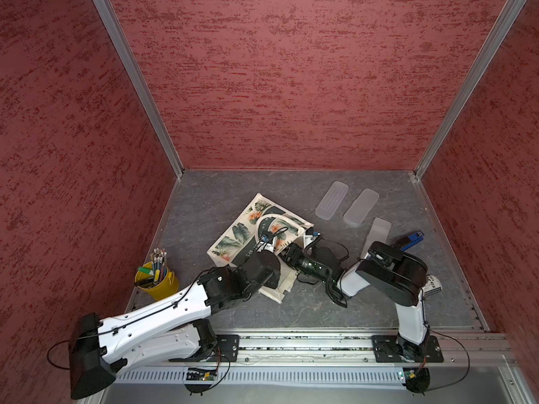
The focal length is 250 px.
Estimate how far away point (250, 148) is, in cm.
116.1
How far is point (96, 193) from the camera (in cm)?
73.1
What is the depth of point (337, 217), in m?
1.069
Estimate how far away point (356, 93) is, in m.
0.946
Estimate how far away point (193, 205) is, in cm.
109.9
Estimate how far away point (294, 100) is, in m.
0.963
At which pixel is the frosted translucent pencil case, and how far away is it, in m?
(358, 212), 1.076 m
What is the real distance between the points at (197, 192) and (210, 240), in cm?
27.7
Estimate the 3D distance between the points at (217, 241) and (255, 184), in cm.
40.5
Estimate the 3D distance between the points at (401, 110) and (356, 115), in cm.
17.7
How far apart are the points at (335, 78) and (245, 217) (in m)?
0.599
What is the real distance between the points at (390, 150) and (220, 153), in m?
0.799
